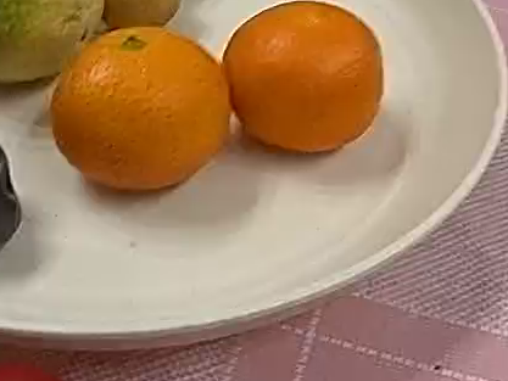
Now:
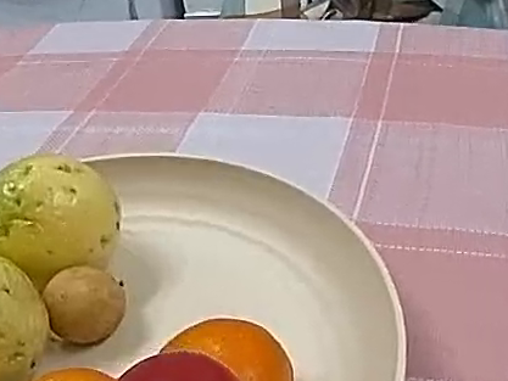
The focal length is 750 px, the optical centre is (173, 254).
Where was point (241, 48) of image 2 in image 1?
out of view
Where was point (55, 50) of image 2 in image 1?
out of view
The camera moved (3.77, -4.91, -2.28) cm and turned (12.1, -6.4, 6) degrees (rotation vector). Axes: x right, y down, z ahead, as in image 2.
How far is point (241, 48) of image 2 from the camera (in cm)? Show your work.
Match in image 1: out of view, so can't triangulate
Depth: about 43.4 cm
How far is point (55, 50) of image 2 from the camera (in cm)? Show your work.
Match in image 1: out of view, so can't triangulate
Depth: about 48.6 cm
